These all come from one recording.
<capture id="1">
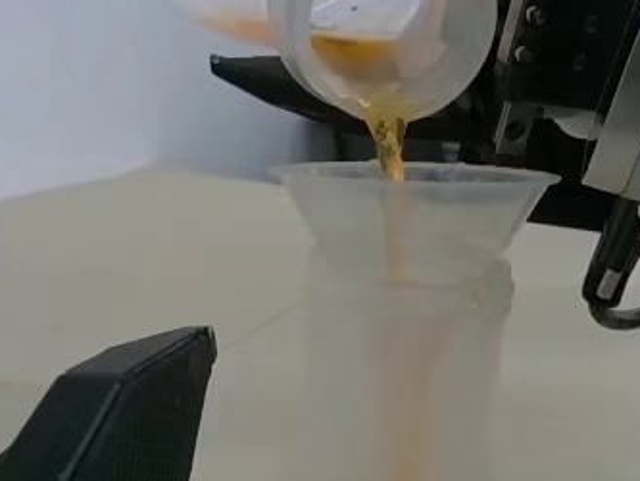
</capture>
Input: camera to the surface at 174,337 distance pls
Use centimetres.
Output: 9.6 cm
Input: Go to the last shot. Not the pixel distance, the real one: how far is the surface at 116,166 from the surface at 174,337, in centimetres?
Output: 77.7 cm
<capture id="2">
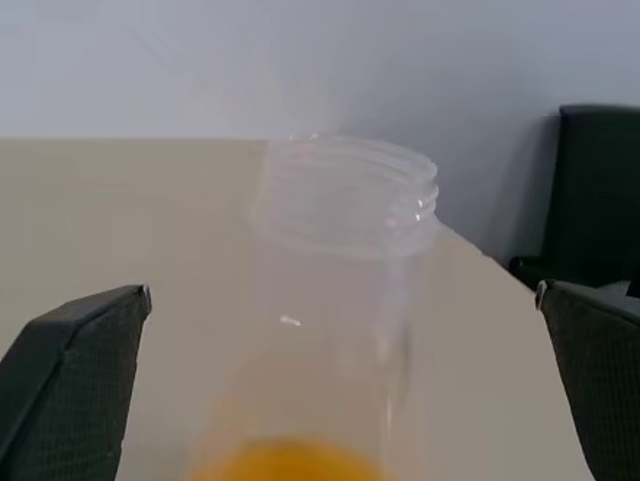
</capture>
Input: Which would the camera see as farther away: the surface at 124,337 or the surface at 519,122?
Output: The surface at 519,122
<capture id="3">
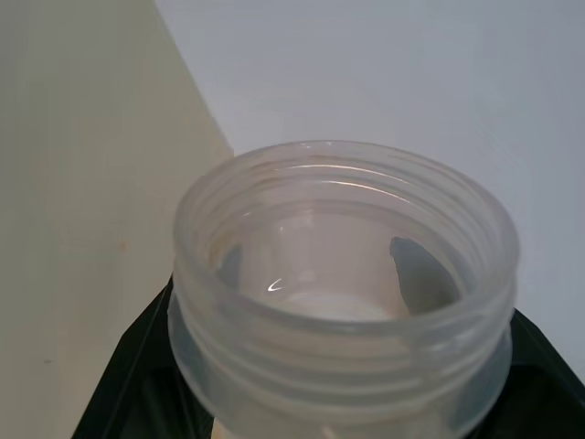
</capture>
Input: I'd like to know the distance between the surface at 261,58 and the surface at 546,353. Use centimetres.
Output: 50.4 cm
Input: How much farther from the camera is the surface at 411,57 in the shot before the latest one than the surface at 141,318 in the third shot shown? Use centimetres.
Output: 75.4 cm
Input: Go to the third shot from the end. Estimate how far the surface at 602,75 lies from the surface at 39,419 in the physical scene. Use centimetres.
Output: 13.7 cm
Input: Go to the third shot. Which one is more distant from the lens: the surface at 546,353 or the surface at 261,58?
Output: The surface at 261,58
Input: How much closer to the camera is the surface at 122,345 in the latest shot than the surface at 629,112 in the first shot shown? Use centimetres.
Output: 9.4 cm
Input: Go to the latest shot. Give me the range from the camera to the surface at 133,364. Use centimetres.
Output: 6.2 cm
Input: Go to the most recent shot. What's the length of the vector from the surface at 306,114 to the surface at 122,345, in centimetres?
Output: 44.4 cm
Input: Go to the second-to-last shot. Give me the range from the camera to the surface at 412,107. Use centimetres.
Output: 85.0 cm
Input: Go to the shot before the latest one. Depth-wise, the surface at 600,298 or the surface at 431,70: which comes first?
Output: The surface at 600,298
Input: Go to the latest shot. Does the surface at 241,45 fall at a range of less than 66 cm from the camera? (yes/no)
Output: Yes
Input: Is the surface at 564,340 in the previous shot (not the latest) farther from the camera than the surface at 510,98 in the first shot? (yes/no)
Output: No
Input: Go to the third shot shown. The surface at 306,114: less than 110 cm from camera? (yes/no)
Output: Yes
